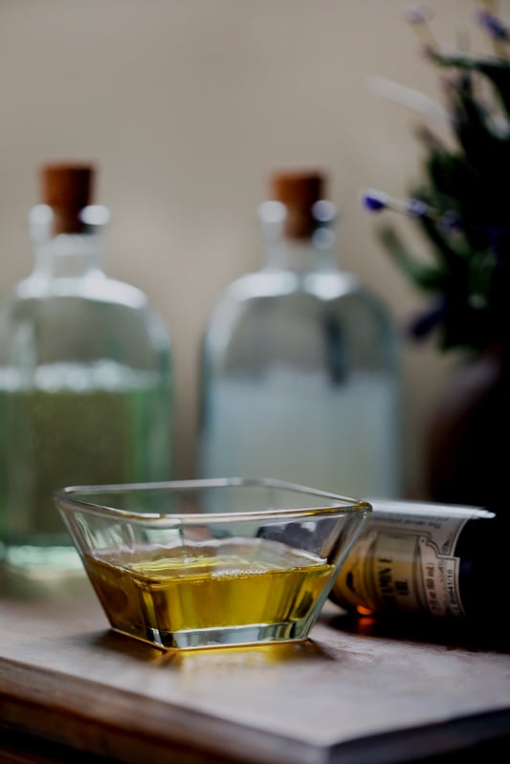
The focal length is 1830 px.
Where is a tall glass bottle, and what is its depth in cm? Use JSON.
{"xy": [301, 362], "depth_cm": 82.6}
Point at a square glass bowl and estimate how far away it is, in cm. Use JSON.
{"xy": [210, 556], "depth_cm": 59.5}
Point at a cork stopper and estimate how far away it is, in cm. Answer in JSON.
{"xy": [67, 193], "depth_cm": 77.9}
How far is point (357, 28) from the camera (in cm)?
95.7
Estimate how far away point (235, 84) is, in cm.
100.3
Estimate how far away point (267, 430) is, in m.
0.817
